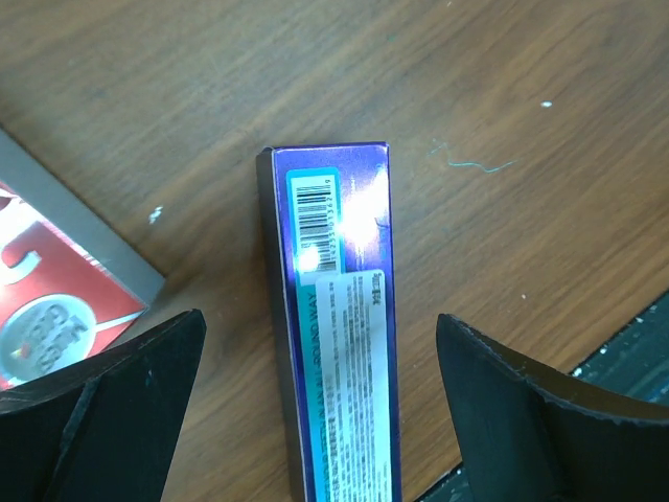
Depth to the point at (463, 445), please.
0.117 m
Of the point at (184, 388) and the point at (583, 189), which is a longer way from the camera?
the point at (583, 189)
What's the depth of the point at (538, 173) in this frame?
0.233 m
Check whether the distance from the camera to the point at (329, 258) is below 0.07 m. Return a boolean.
false
